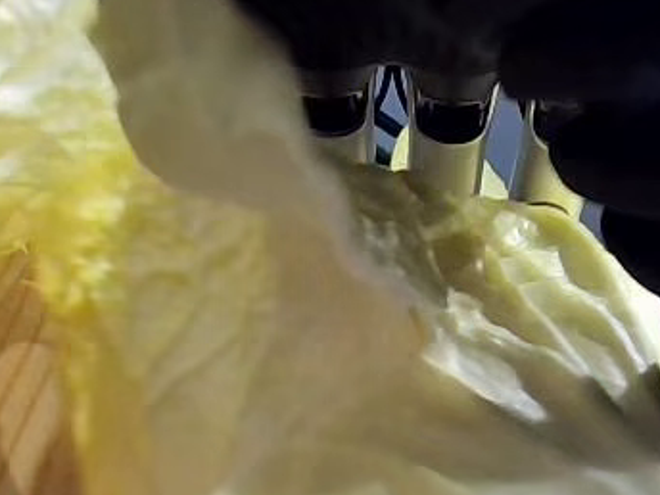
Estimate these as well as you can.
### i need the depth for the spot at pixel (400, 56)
0.086 meters

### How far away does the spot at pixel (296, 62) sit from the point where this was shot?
0.094 meters

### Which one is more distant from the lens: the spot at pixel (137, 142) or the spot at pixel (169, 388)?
the spot at pixel (169, 388)

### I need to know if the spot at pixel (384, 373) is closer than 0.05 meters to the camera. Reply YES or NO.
NO

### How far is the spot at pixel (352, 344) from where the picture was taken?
0.116 meters

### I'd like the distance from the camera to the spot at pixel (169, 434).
0.142 meters

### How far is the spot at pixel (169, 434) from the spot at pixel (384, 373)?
0.063 meters

